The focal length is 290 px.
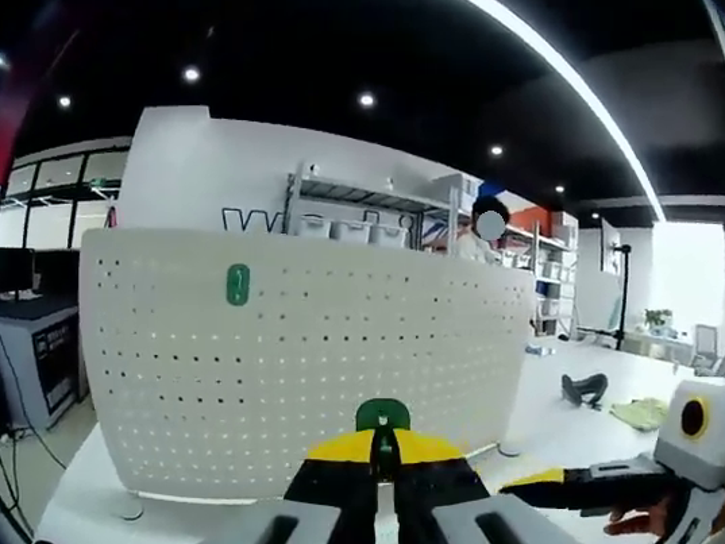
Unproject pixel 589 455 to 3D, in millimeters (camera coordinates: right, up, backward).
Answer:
(476, -376, -361)

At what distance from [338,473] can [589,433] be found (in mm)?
743

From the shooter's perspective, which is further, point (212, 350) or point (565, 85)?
point (565, 85)

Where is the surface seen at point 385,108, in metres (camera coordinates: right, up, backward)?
(0.211, 1.702, -2.615)

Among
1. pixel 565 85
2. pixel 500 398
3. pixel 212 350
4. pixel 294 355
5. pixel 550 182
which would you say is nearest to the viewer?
pixel 212 350

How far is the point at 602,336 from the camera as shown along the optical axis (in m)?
1.527

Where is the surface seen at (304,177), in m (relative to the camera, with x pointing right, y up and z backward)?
(-0.451, 0.733, -2.099)

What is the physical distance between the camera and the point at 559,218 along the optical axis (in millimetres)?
4149

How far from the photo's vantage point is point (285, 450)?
1.017ft

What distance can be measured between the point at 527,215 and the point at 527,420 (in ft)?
14.174

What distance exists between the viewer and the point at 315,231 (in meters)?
2.219

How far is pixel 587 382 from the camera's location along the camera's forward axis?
656mm

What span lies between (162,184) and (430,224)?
2.874 meters

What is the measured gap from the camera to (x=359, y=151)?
294.0 cm

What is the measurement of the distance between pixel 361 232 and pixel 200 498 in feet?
7.170

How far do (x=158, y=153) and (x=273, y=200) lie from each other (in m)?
1.292

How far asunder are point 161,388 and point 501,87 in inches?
118.85

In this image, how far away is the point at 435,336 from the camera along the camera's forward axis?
391 mm

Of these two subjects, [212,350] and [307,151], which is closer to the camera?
[212,350]

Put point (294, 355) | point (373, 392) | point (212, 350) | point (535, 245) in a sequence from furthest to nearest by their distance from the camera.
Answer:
point (535, 245) → point (373, 392) → point (294, 355) → point (212, 350)

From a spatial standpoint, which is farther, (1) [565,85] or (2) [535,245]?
(2) [535,245]

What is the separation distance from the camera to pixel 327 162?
2.796 metres

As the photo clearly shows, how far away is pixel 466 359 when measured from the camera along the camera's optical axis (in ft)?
1.370
